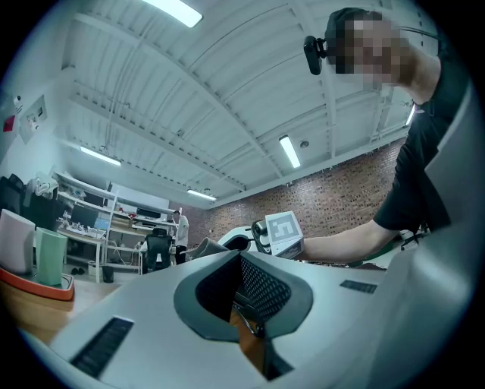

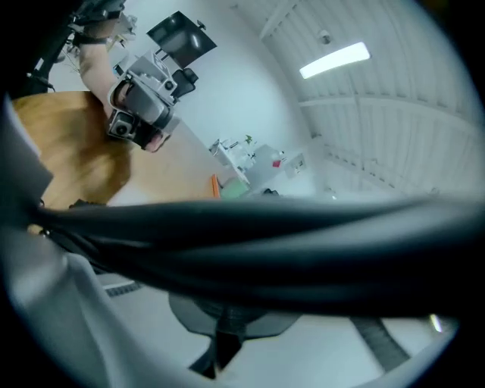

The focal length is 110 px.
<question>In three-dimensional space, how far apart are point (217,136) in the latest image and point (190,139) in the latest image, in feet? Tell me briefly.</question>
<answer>5.9 ft or so.</answer>
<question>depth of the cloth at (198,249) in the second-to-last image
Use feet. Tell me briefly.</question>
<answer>The camera is 0.7 ft from the cloth at (198,249) in the second-to-last image.</answer>
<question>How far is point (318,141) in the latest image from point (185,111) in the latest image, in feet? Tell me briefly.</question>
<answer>approx 10.8 ft</answer>
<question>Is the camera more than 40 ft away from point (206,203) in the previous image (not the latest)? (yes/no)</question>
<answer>no</answer>
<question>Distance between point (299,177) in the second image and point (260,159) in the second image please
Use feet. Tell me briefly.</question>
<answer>Just about 4.6 ft.</answer>
